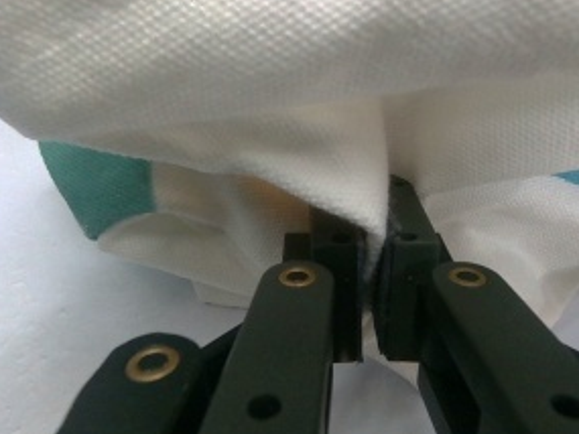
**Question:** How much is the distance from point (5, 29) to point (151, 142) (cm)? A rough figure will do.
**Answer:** about 3cm

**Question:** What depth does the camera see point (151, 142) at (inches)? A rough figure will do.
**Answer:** about 3in

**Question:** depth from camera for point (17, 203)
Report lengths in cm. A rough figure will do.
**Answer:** about 14cm

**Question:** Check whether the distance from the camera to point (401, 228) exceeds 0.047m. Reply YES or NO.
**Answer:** YES

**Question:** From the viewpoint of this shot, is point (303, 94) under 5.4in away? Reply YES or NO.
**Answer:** YES

